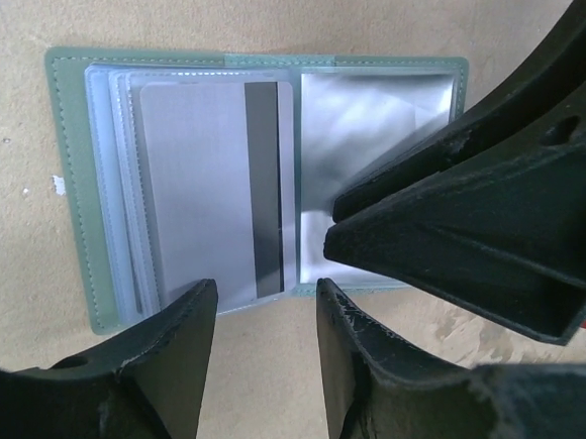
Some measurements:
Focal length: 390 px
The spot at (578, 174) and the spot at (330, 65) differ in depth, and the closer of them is the spot at (578, 174).
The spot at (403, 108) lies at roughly 0.17 m from the camera.
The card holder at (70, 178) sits 0.14 m from the camera.
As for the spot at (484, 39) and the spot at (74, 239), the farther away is the spot at (484, 39).
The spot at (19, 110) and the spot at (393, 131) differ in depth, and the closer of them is the spot at (19, 110).
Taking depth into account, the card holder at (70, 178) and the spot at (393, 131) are 0.13 m apart.
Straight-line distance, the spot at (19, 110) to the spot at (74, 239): 0.05 m.
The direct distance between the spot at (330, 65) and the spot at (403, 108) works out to 0.04 m.
